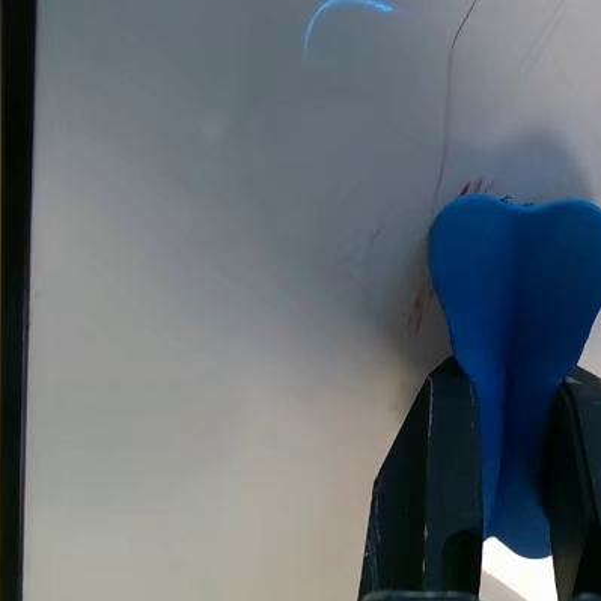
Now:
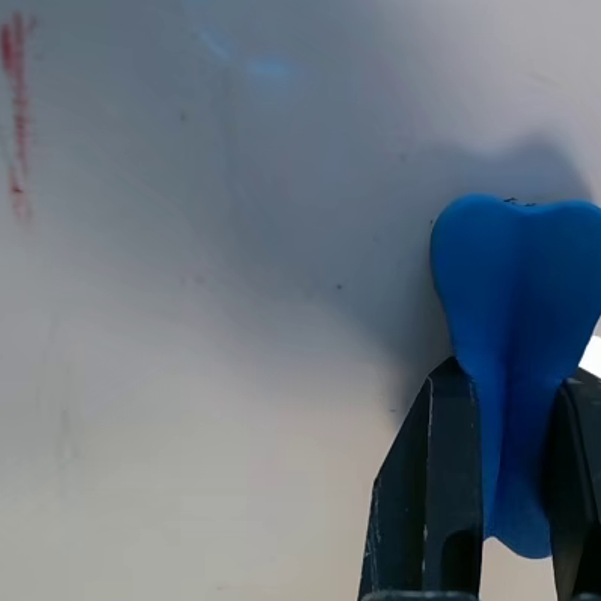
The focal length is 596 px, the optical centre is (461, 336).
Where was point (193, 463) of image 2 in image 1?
hidden
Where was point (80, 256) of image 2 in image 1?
[390, 404]
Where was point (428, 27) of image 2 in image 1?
out of view
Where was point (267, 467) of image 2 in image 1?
hidden
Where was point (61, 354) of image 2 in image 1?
[339, 477]
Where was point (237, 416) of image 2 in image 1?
hidden
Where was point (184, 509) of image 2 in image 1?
out of view
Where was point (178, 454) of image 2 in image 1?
hidden
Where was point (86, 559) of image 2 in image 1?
out of view
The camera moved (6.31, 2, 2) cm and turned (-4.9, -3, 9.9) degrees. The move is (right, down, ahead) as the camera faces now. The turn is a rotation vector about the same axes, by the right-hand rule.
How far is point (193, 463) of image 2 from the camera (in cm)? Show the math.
Match in image 1: hidden, so can't triangulate
Estimated depth ≈ 13.0 cm
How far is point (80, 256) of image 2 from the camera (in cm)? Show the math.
Match in image 1: (390, 404)
Lens distortion: small
With the camera's turn undone = (390, 404) rotated by (4.9, 3, -9.9) degrees = (430, 361)
Disparity in x = 430 − 80 = 350 px
Pixels from centre = 430 − 461 = -31 px
Depth = (focal length × move right − pixels from centre × move ahead) ÷ disparity = (596 × 6.31 − (-31) × 2) ÷ 350 = (3760.76 − (-62)) ÷ 350 = 3822.76 ÷ 350 = 10.9 cm
